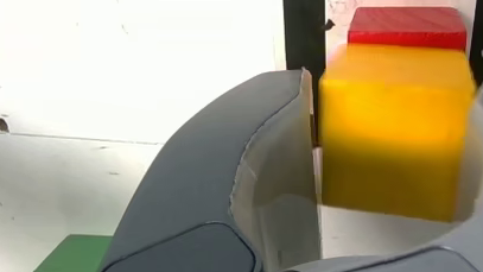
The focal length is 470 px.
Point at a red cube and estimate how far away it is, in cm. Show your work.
Pixel: (406, 26)
Opposite edges: (351, 21), (466, 30)
Apparent span = √((466 − 351)² + (30 − 21)²) = 115 px
Actual span ≈ 4.1 cm
Distance = focal length × actual span / apparent span = 470 × 4.1 / 115 = 16.8 cm
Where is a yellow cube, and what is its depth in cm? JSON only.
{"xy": [398, 133], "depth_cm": 11.7}
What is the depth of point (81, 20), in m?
0.219
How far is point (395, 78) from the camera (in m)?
0.120
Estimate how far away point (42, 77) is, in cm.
23.7
